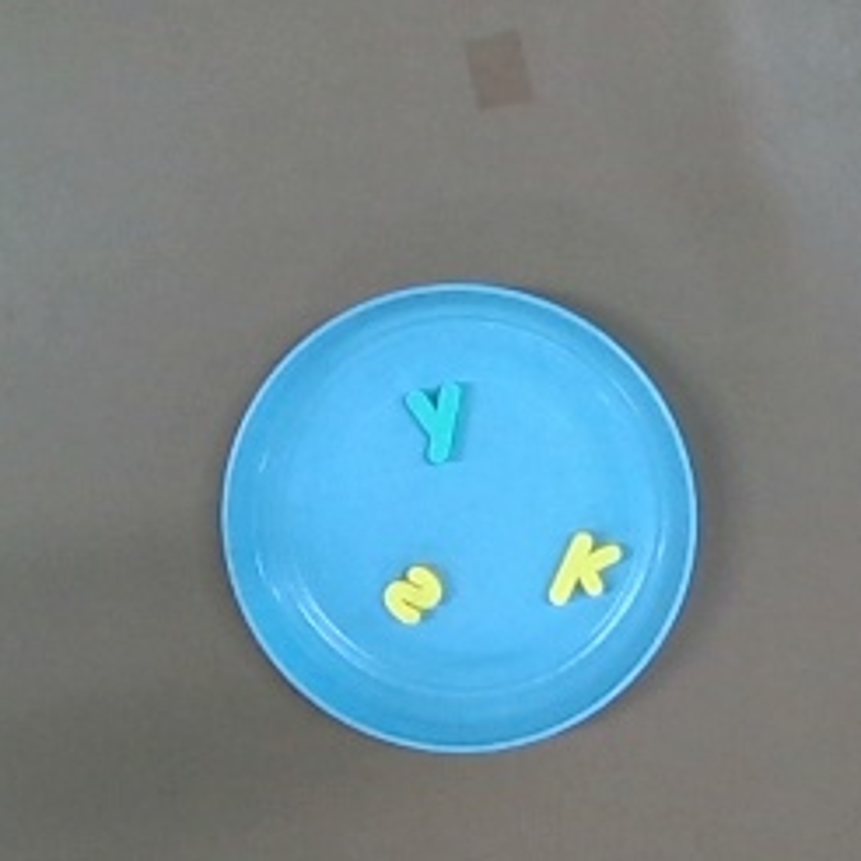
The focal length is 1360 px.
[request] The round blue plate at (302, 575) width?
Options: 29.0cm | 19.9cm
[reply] 19.9cm
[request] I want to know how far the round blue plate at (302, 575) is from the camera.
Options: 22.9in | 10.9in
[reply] 22.9in
